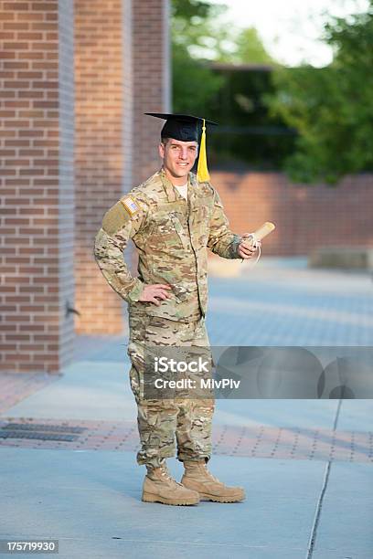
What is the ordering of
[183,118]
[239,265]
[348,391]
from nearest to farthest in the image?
1. [183,118]
2. [348,391]
3. [239,265]

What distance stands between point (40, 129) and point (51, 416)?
3200 mm

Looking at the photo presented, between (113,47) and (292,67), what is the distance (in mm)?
13746

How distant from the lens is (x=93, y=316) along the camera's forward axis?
1532 centimetres

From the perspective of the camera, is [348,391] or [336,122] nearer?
[348,391]

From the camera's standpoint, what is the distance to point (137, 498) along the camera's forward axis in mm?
7297

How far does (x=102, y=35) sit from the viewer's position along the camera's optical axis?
1520 cm

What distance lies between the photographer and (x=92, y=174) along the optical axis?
15.2 metres

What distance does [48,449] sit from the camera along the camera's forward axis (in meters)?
8.55

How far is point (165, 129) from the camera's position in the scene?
6996 mm

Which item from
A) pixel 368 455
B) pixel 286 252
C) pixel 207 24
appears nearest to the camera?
pixel 368 455

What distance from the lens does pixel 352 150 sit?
27734 millimetres

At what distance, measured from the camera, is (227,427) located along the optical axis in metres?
9.55

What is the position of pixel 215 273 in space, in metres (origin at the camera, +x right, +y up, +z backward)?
(0.56, 0.11, -26.22)

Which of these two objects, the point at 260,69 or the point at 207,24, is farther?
the point at 207,24

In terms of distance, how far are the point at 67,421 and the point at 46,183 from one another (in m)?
3.02

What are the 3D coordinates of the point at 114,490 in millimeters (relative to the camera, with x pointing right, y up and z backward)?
(-395, -1158, -7477)

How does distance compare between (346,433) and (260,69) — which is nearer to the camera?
(346,433)

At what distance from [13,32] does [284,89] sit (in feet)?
60.3

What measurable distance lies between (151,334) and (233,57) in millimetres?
70794

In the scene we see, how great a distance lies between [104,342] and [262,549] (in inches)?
328

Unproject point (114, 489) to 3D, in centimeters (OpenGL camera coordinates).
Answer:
(-40, -116, -750)

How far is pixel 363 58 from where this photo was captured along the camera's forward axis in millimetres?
26906
